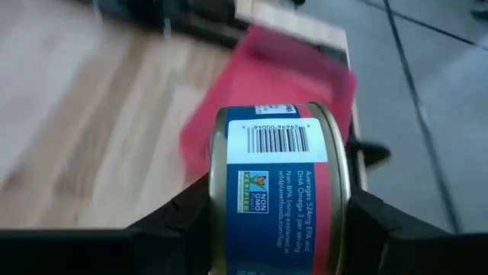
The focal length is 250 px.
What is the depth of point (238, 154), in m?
0.081
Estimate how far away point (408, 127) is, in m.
1.809
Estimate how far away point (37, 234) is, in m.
0.035
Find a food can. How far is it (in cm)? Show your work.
Location: (277, 190)
Edges: (210, 189), (349, 189)
Size in the image = 349 - 210 = 139 px
Actual size ~ 4.4 cm
Distance = focal length * actual size / size in the image = 250 * 4.4 / 139 = 7.9 cm
